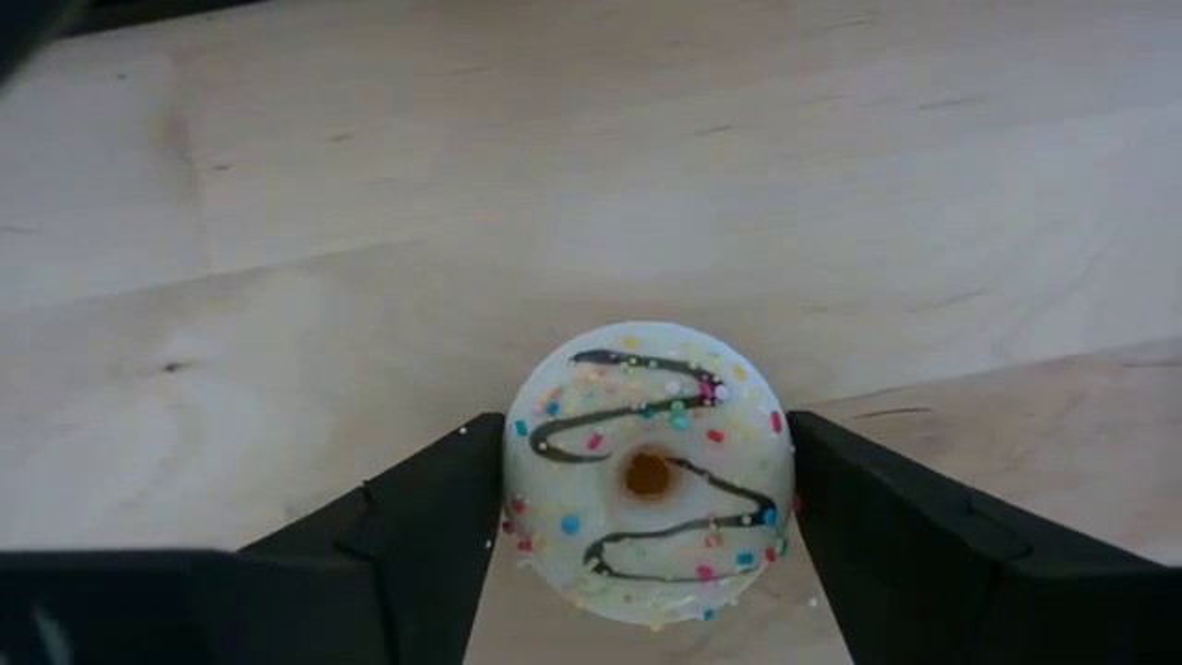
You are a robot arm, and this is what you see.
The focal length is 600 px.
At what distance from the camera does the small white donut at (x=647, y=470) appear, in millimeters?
90 mm
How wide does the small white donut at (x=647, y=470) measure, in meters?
0.044 m
